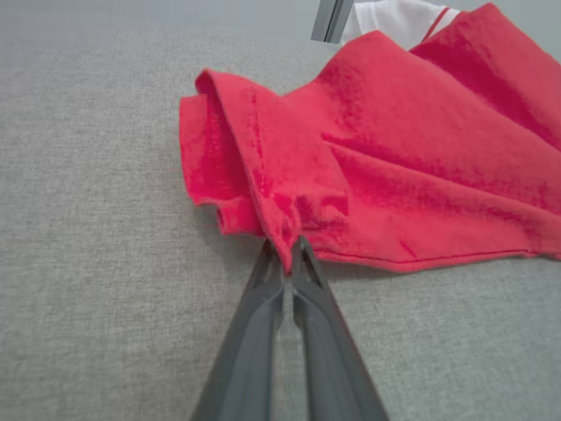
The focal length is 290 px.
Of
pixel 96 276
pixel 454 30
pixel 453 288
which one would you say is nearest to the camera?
pixel 96 276

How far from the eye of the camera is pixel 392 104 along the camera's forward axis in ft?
0.537

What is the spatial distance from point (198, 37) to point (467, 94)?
21.1 centimetres

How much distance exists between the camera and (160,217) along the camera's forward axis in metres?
0.130

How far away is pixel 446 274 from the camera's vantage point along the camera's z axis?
14.0cm

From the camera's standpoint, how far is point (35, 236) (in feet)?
0.379

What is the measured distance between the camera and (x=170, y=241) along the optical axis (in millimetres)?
124

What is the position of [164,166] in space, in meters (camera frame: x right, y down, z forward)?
(-0.058, -0.022, 0.148)

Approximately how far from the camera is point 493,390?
0.113 m

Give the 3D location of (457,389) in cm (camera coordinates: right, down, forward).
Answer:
(7.4, 7.5, 11.1)

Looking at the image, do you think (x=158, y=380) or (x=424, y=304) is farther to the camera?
(x=424, y=304)

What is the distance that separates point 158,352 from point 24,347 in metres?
0.043

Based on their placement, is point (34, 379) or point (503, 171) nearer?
point (34, 379)

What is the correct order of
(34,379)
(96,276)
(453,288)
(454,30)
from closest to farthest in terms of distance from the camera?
1. (34,379)
2. (96,276)
3. (453,288)
4. (454,30)

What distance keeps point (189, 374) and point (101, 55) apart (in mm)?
215

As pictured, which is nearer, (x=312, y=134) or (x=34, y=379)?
(x=34, y=379)

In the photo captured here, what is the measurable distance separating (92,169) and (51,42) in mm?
138

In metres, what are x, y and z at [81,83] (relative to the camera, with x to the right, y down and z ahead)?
(-0.120, -0.077, 0.179)

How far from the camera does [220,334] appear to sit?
10.6cm

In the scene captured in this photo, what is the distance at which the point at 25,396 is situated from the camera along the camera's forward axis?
3.38 inches

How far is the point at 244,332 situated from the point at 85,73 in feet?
0.661

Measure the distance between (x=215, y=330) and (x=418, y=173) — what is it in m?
0.128

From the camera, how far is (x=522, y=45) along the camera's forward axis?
0.726ft
